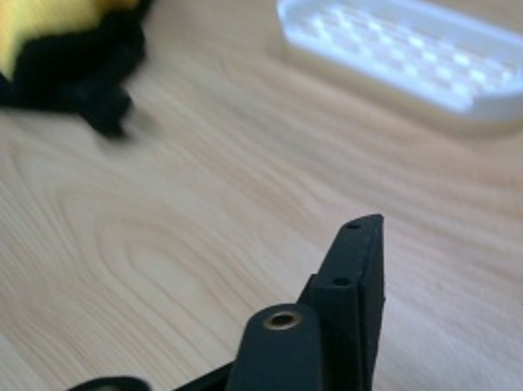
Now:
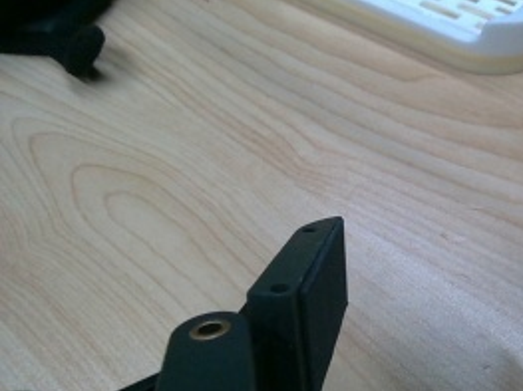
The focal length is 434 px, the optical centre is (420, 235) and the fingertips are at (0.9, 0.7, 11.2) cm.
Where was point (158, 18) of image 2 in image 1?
[179, 83]
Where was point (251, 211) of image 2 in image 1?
[262, 262]
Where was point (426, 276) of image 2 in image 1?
[423, 324]
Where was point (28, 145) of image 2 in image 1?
[56, 198]
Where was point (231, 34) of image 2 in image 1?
[246, 99]
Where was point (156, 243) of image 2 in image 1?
[174, 291]
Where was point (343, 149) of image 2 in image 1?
[346, 205]
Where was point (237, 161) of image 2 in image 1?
[249, 216]
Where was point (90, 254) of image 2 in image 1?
[112, 301]
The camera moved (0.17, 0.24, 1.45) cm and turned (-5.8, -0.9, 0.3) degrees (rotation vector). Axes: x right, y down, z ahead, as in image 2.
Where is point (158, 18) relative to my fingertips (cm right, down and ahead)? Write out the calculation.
In image 1: (179, 83)
Lens distortion: small
Corrected for the turn = (179, 83) rotated by (5.8, 0.9, -0.3) degrees = (177, 35)
Shift in x = 177 - 158 = 19 px
Pixels from centre = 177 - 420 = -243 px
Depth = (focal length × move right - pixels from centre × move ahead) / shift = (434 × 0.17 - (-243) × 1.45) / 19 = (73.78 - (-352.35)) / 19 = 426.13 / 19 = 22.4 cm
Right of the camera ≈ -13.7 cm
Down from the camera ≈ -11.4 cm
From the fingertips = (right, down, depth) - fingertips = (-13.7, -11.4, 22.4) - (0.9, 0.7, 11.2) = (-14.6, -12.1, 11.2) cm
Is that point where the fingertips would close? no
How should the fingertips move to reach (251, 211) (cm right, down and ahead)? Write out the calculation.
In image 1: (262, 262)
Lens distortion: small
Corrected for the turn = (262, 262) rotated by (5.8, 0.9, -0.3) degrees = (270, 219)
Shift in x = 270 - 251 = 19 px
Pixels from centre = 270 - 420 = -150 px
Depth = (focal length × move right - pixels from centre × move ahead) / shift = (434 × 0.17 - (-150) × 1.45) / 19 = (73.78 - (-217.5)) / 19 = 291.28 / 19 = 15.3 cm
Right of the camera = (x - centre x) × depth / focal length = (251 - 420) × 15.3 / 434 = -6.0 cm
Down from the camera = (y - centre y) × depth / focal length = (211 - 235) × 15.3 / 434 = -0.8 cm
From the fingertips = (right, down, depth) - fingertips = (-6.0, -0.8, 15.3) - (0.9, 0.7, 11.2) = (-6.9, -1.5, 4.1) cm
Is that point where the fingertips would close? no
